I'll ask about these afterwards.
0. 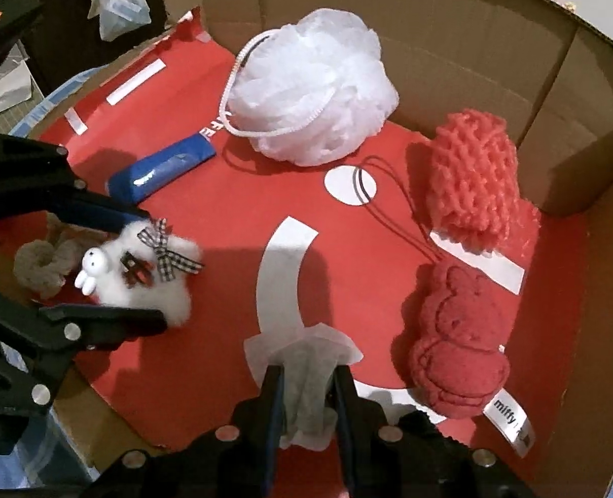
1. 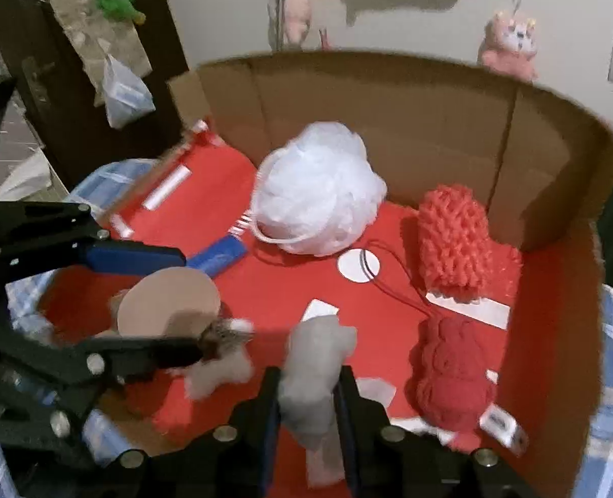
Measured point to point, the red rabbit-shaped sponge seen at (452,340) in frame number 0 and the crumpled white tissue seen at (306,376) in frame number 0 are 2.3 in apart.
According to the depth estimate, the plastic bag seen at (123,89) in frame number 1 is 36.6 in from the camera.
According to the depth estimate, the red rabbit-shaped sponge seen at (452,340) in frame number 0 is 4.3 in from the camera.
